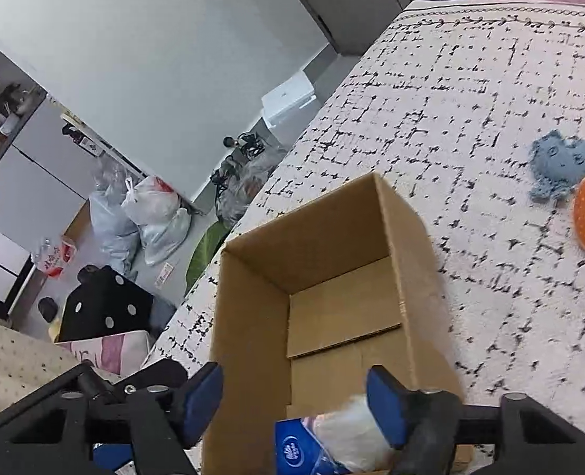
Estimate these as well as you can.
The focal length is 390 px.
[INFO] depth to the small blue-grey knitted toy at 559,167 (m): 0.27
[INFO] direct distance pixel 168,151–the small blue-grey knitted toy at 559,167 (m): 1.33
[INFO] pixel 36,230 depth (m): 2.11
[INFO] camera range to pixel 45,185 (m): 2.07
[INFO] pixel 40,96 range from camera (m): 1.91
[INFO] measured depth of pixel 451,295 (m): 0.29
[INFO] pixel 168,151/pixel 292,196 farther from lens: pixel 168,151
